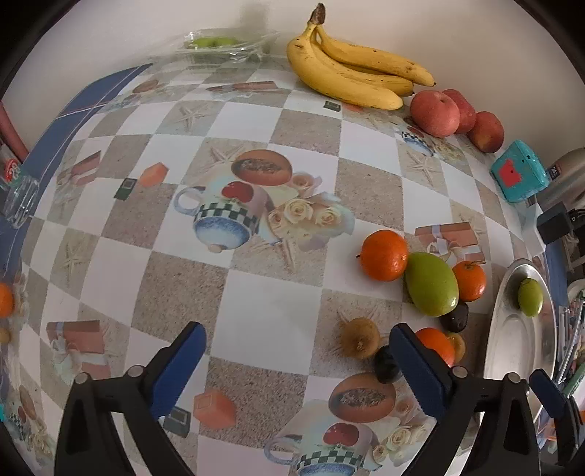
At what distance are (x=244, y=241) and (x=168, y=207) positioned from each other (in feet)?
0.24

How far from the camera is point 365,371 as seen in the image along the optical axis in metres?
0.14

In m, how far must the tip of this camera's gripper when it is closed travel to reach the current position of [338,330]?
0.04

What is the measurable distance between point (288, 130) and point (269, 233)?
4.51 inches

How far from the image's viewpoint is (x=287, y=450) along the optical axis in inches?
4.40

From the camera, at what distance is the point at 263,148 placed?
18.6 centimetres

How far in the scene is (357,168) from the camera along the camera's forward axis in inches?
7.51

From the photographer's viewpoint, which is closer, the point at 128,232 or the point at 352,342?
the point at 352,342

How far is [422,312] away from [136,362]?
0.21 m

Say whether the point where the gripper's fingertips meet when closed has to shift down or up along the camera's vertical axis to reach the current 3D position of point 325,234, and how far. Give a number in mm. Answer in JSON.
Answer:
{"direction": "up", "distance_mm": 52}

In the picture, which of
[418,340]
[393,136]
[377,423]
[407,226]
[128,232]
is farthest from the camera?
[393,136]

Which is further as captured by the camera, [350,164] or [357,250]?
[350,164]

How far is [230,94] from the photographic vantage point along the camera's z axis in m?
0.21

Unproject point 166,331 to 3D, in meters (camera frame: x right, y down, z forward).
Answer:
(-0.089, 0.050, 0.130)

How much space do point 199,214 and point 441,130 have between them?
0.30 m

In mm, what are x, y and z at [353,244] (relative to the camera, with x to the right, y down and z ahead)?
(43, -10, 167)

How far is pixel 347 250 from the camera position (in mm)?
165

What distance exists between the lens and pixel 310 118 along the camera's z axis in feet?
0.68

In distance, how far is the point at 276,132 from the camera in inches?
7.66

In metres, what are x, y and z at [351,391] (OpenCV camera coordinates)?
(0.038, 0.093, 0.132)

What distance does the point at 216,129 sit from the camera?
189 mm

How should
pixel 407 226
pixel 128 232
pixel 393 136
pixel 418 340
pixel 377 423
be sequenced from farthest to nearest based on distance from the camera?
pixel 393 136 > pixel 407 226 > pixel 128 232 > pixel 377 423 > pixel 418 340

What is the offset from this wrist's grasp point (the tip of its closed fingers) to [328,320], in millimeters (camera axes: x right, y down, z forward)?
(22, 8, 17)

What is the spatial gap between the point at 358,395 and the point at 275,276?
0.339 ft

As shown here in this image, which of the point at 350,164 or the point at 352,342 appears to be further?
the point at 350,164

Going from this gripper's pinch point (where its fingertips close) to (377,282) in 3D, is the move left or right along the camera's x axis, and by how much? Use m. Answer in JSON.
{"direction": "right", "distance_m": 0.061}

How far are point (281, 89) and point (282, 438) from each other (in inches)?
13.82
